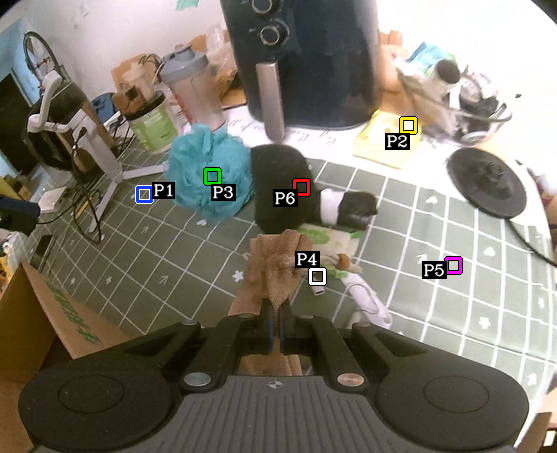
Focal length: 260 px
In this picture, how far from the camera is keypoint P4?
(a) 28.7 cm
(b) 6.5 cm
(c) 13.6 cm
(a) 28.7 cm

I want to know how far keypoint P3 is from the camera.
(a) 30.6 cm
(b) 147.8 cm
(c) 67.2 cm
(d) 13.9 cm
(a) 30.6 cm

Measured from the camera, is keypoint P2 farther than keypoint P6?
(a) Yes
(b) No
(a) Yes

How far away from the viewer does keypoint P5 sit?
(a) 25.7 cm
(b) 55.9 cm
(a) 25.7 cm

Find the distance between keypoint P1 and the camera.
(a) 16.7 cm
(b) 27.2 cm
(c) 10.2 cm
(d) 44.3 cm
(d) 44.3 cm

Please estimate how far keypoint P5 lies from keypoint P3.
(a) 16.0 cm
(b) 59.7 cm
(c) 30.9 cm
(c) 30.9 cm

